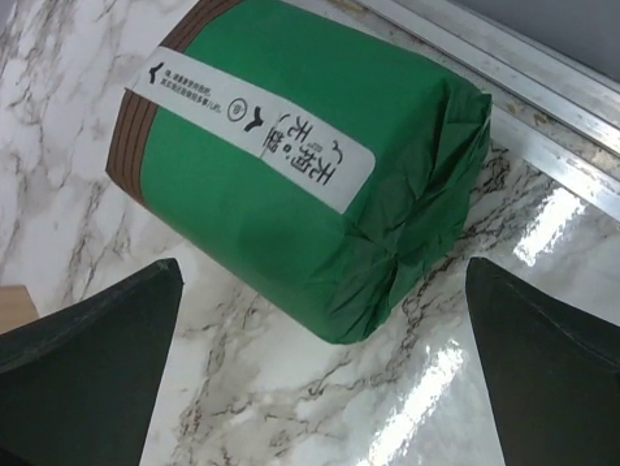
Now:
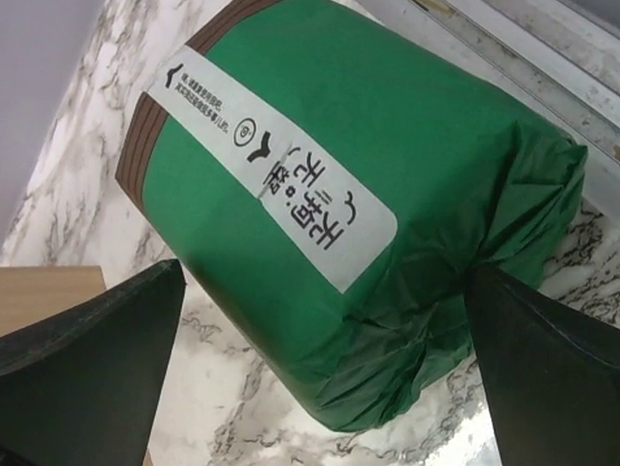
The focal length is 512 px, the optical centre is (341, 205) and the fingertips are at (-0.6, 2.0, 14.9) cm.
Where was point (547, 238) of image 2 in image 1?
[472, 170]
